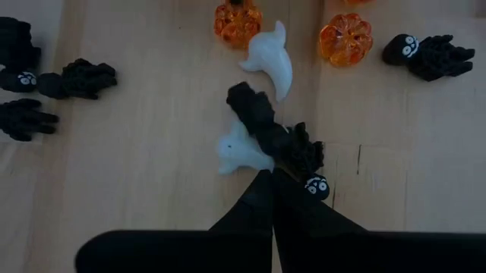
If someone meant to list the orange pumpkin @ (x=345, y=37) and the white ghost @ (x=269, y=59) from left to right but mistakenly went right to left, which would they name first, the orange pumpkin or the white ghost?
The orange pumpkin

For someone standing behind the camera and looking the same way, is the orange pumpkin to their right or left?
Right

